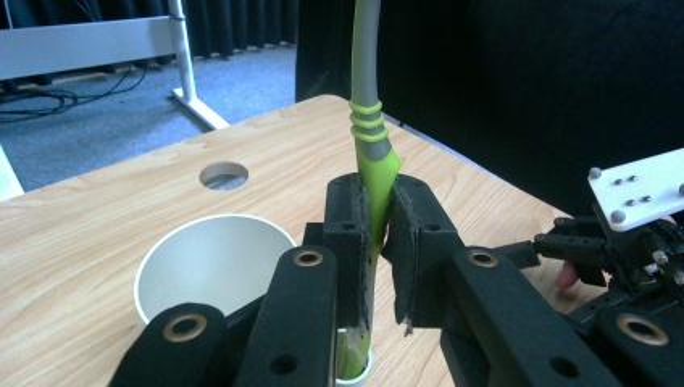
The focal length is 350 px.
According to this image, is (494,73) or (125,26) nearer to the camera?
(494,73)

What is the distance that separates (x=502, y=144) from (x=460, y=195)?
763mm

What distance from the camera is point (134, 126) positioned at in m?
1.50

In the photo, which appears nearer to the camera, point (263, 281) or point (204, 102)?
point (263, 281)

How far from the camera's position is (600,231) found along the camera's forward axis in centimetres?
26.2

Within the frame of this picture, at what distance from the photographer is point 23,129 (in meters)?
1.39

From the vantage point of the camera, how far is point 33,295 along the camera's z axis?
0.24 metres

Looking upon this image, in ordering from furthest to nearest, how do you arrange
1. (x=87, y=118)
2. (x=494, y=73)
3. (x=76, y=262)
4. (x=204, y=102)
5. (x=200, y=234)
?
(x=204, y=102), (x=87, y=118), (x=494, y=73), (x=76, y=262), (x=200, y=234)

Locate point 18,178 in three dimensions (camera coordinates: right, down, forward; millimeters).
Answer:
(-1093, -53, 1174)

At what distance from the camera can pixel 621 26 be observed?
0.79 meters

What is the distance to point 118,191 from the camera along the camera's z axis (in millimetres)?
333

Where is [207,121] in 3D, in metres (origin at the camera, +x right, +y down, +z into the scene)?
(-0.595, -0.319, 1.543)

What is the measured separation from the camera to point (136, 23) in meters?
1.36

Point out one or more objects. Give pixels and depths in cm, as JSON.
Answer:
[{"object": "green-and-grey utensil", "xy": [371, 152], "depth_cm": 9.8}, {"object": "white cup", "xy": [205, 262], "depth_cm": 19.7}]

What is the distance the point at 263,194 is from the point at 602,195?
0.28m

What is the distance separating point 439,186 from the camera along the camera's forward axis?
0.40m

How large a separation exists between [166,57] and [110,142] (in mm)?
828

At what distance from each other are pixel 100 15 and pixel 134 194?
175.7cm
